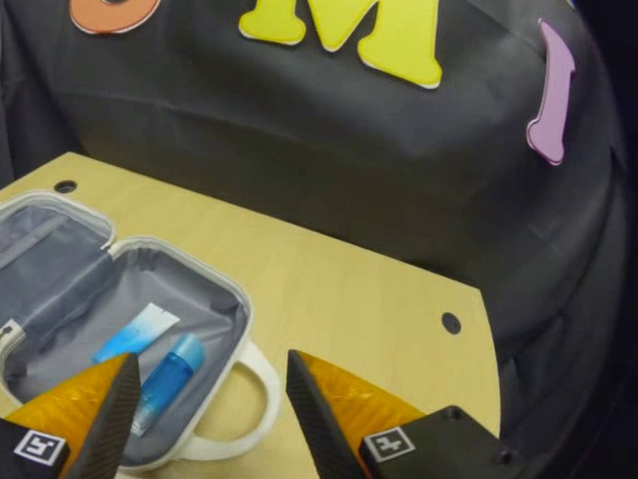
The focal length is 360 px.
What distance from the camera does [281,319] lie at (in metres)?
0.466

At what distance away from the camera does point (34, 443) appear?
0.167 feet

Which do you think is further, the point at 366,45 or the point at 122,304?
the point at 366,45

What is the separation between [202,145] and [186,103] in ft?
0.329

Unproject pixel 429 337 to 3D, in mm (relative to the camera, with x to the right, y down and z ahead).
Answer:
(188, 175, 518)

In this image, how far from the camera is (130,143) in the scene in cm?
64.8

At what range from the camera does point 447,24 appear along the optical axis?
0.425 metres

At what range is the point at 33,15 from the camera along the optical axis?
44.1 centimetres

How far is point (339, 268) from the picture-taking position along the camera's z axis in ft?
1.938

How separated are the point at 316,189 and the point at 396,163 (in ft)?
0.541

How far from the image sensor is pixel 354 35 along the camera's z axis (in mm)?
469

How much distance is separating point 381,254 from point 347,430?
2.080 feet

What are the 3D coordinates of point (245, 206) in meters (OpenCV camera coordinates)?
(-0.151, -0.077, 0.701)

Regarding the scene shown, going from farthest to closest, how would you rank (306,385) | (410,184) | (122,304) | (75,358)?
(410,184), (122,304), (75,358), (306,385)

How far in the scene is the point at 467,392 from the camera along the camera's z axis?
0.444 meters

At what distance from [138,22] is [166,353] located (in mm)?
678

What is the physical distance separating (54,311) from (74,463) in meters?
0.319

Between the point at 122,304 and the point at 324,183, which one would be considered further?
the point at 324,183

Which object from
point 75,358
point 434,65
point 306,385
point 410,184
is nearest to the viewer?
point 306,385

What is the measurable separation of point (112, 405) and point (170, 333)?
0.322 m

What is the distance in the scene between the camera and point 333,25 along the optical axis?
1.520ft

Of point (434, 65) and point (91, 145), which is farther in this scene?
point (91, 145)

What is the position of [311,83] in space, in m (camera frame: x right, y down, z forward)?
(0.004, -0.294, 0.527)
